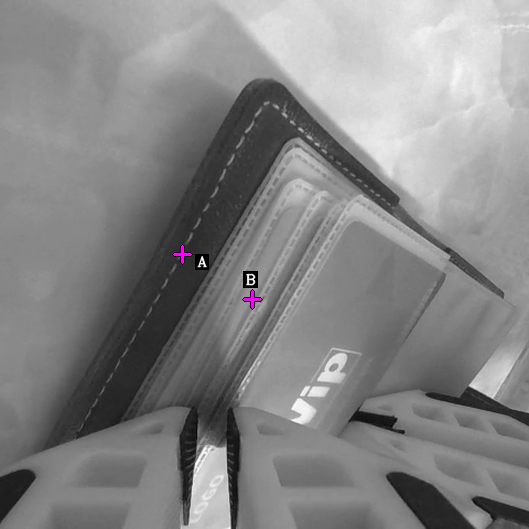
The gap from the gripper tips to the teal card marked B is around 1.3 inches.
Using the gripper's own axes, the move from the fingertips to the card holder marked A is 0.2 inches left, 1.7 inches up and 0.2 inches back.
